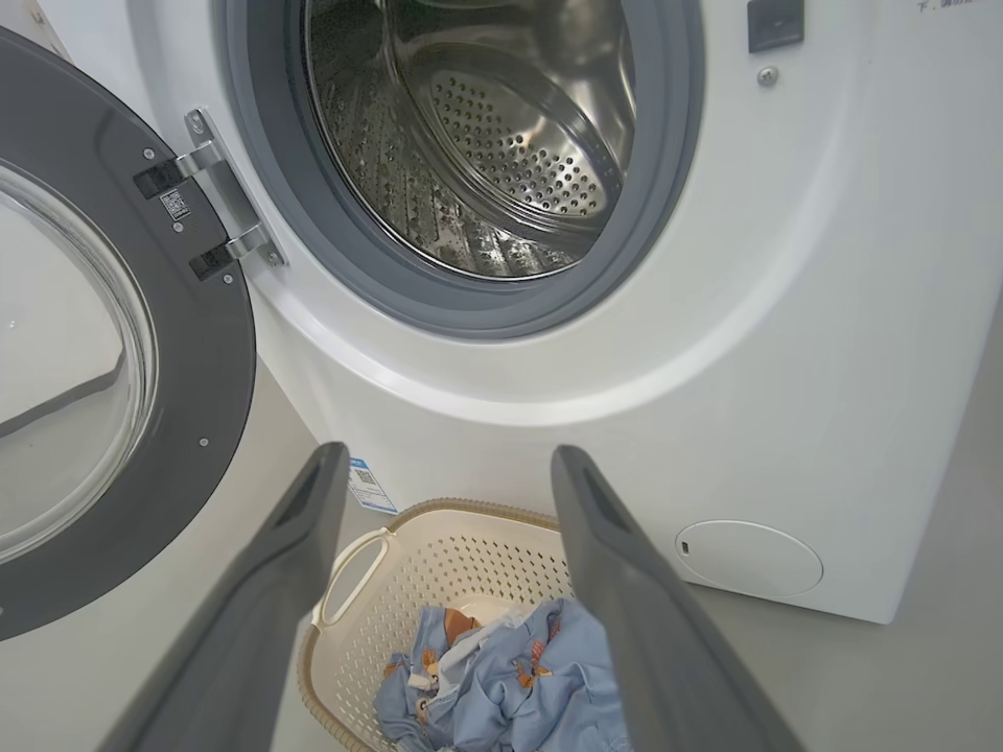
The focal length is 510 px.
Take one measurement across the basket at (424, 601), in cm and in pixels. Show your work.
Actual span ≈ 25.1 cm
Edge pixels: (305, 704), (529, 511)
Span in pixels = √((529 - 305)² + (704 - 511)²) = 296 px
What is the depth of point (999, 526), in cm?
44.8
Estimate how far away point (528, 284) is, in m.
0.408
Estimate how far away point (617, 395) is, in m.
0.391
